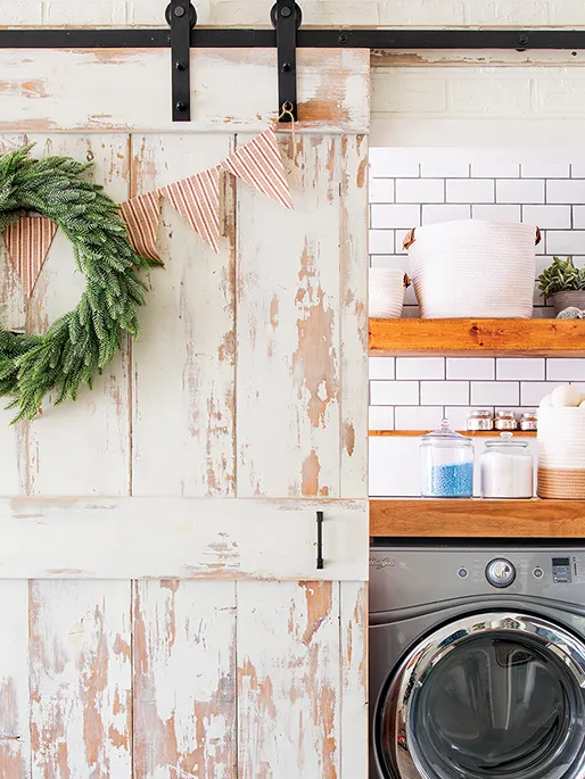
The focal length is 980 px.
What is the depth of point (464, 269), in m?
2.477
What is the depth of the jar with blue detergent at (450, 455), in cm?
242.8
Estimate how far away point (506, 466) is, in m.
2.377
